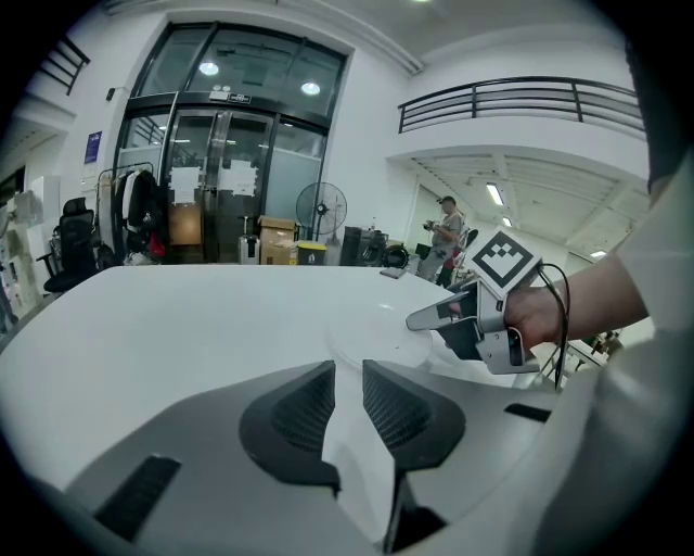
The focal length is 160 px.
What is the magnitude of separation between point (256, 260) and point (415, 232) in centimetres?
377.7

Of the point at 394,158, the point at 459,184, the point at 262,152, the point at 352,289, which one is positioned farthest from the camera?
the point at 459,184

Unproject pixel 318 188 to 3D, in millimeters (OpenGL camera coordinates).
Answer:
(-511, 1696, -2739)

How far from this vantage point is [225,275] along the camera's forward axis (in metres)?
0.383

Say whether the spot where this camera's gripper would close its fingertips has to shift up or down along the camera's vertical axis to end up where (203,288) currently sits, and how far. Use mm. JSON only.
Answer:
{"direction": "up", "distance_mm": 37}

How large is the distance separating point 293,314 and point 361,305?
15.5 centimetres

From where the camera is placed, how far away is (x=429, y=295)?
1.689 feet

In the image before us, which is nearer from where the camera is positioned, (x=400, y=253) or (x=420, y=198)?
(x=400, y=253)

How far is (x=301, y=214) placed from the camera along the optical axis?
9.323 feet

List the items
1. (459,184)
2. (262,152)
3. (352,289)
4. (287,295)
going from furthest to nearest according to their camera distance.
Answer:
(459,184) > (262,152) > (352,289) > (287,295)

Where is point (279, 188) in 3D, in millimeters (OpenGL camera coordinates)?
(-1141, 1582, -2464)

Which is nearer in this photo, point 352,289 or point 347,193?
point 352,289

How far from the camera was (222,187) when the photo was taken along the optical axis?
6.514 feet

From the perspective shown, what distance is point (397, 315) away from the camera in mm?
355

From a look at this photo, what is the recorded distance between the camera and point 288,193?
2584 mm

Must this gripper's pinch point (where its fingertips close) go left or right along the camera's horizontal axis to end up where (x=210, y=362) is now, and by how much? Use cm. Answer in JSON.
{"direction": "left", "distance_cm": 17.9}

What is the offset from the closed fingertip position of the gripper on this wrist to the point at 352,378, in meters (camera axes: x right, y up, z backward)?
(0.000, -0.068, -0.078)

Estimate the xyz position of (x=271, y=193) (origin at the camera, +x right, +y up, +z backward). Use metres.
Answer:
(-1.256, 1.473, -2.434)

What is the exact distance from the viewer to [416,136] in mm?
2207

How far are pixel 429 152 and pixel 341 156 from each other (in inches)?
60.85

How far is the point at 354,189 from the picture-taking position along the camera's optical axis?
278.8cm

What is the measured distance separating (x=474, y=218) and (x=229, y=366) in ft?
23.830

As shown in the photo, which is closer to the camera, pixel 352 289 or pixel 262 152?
pixel 352 289

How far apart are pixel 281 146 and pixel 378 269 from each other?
9.627ft

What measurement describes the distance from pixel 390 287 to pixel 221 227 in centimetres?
287.8

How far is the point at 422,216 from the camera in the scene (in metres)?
3.962

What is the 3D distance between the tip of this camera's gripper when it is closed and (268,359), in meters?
0.146
